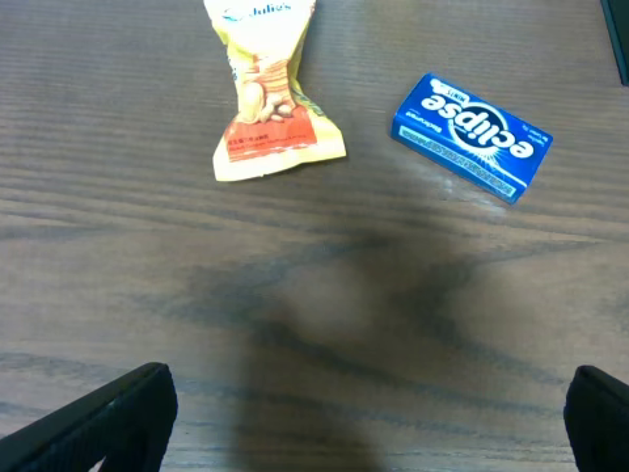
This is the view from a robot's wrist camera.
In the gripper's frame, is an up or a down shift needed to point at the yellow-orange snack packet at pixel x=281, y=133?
up
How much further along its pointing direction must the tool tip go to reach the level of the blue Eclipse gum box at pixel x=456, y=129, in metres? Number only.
0.147
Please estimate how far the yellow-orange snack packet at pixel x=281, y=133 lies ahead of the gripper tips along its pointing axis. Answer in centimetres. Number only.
14.0
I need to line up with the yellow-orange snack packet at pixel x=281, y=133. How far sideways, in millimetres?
42 to the left
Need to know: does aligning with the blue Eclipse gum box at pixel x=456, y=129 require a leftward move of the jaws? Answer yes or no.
No
